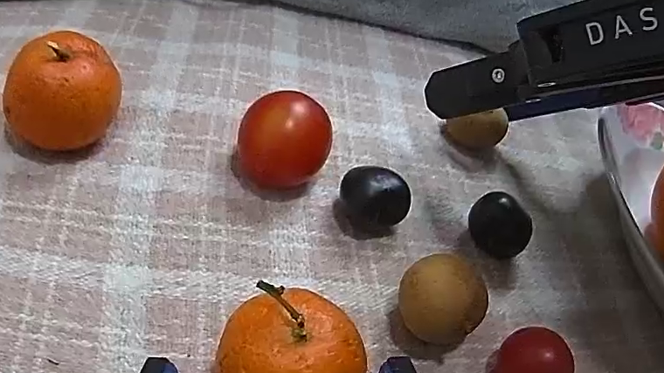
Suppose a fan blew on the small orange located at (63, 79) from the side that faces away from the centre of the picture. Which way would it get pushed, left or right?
Right.
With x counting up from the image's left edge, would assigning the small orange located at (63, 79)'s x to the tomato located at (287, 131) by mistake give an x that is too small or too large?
Too small.
